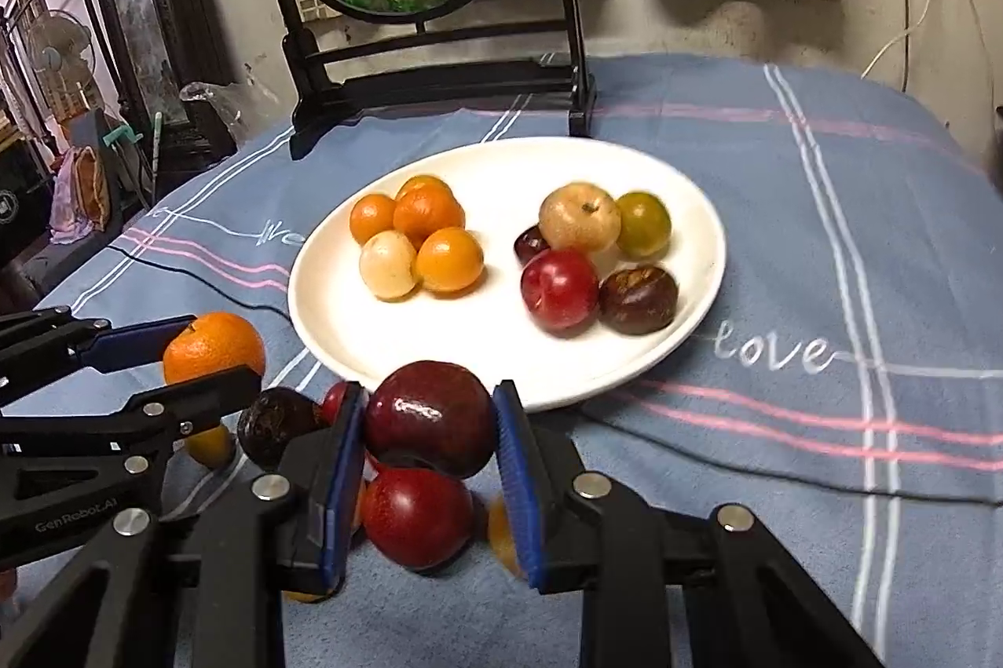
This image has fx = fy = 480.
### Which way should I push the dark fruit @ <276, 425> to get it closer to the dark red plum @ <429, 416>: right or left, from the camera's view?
right

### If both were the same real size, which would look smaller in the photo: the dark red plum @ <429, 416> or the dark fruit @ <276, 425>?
the dark fruit

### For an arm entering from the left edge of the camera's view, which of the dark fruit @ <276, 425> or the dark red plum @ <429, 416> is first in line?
the dark fruit

